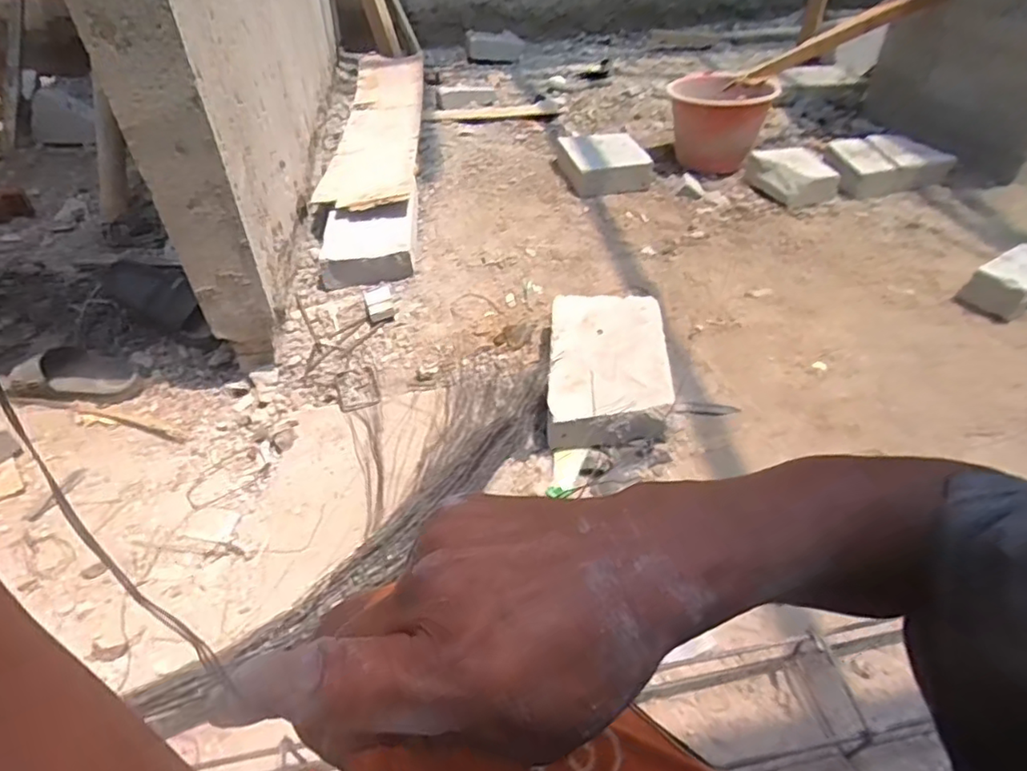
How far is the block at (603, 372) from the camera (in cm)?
108.1
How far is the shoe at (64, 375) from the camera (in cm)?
113.2
